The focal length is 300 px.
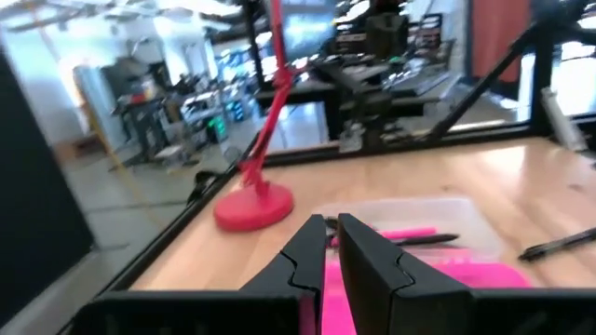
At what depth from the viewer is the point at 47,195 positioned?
2.00 metres

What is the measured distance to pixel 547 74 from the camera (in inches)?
24.36

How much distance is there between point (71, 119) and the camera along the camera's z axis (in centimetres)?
410.7

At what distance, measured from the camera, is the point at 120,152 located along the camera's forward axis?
435.6cm

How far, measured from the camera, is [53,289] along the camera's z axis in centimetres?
189.1

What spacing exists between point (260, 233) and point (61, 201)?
2.28 m

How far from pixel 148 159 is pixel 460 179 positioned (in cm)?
444.4

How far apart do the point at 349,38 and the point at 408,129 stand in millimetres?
346

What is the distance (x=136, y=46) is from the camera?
444.3 centimetres

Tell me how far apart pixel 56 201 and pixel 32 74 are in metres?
2.74

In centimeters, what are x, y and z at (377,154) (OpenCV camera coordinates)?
(19.1, -3.9, 74.8)

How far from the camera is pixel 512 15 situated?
123.55 inches

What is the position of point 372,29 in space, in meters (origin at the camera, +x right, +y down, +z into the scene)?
(0.117, -0.228, 0.483)

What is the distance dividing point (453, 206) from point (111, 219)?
3.13m

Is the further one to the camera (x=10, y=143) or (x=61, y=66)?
(x=61, y=66)

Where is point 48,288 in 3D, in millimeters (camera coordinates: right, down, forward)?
(-1607, 749, 1906)

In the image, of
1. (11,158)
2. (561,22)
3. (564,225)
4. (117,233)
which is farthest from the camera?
(117,233)

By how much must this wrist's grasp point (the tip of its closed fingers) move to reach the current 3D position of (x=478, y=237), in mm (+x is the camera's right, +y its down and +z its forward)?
(217, 67, 273)

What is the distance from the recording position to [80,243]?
7.150 feet

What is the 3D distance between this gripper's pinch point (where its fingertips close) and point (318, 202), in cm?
45.2

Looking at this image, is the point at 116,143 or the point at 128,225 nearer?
the point at 128,225

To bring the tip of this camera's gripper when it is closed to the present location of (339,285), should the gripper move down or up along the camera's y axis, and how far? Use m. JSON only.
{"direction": "down", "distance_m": 0.108}

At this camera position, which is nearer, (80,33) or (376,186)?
(376,186)

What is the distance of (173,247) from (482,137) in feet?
2.28

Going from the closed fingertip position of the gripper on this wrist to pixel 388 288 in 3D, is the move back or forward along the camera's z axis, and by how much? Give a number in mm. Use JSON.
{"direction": "back", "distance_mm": 49}

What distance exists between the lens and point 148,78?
4292 millimetres

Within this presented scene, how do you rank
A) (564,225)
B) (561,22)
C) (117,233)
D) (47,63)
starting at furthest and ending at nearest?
(47,63) → (117,233) → (561,22) → (564,225)
